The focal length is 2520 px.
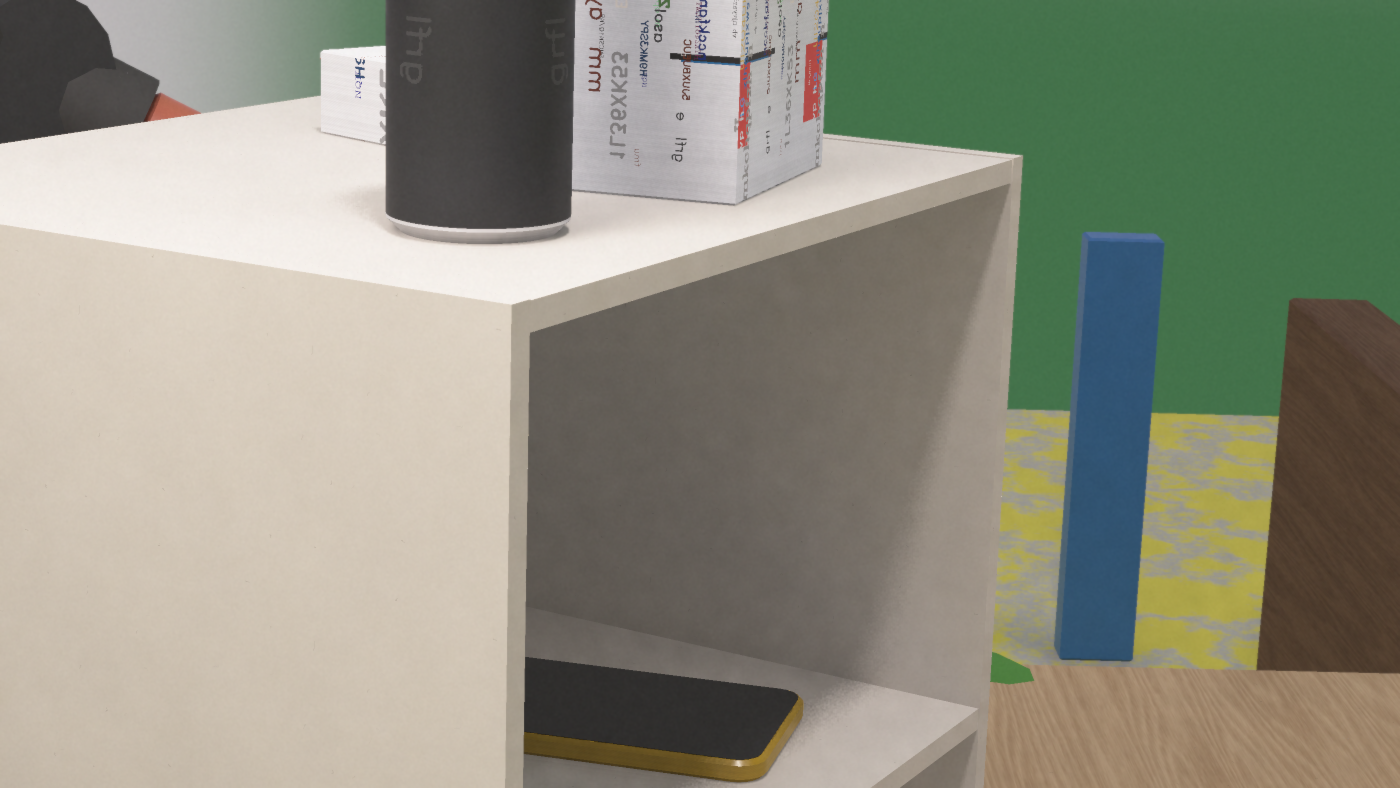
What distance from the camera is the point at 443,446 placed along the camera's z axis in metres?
0.65

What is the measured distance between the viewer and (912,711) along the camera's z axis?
93.5 centimetres

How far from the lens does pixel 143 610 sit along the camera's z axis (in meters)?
0.71

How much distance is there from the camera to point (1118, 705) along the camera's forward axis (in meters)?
1.55

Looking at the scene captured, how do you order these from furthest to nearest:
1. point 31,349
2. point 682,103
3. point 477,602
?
point 682,103 > point 31,349 > point 477,602

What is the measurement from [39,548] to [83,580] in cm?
1.8

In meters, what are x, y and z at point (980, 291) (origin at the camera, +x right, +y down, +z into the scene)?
(0.101, -0.037, 0.906)

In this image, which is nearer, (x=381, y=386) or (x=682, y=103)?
(x=381, y=386)

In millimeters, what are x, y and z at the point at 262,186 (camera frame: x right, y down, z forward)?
(-136, -65, 786)

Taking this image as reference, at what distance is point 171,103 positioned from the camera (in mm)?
1179

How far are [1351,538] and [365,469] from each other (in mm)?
2230

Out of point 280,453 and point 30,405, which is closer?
point 280,453

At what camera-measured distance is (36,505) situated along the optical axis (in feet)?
2.37

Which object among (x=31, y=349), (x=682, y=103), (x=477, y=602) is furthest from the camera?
(x=682, y=103)

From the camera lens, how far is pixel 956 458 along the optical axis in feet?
3.03

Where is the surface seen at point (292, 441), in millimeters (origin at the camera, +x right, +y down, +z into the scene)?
(-108, 13, 670)

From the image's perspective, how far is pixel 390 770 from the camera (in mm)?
675

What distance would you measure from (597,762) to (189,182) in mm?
246

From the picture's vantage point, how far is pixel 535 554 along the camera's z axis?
3.378 ft

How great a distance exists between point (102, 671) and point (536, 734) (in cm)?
19.8

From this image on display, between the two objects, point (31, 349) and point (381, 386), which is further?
point (31, 349)

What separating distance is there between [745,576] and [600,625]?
0.07 meters

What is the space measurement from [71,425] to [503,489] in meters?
0.15
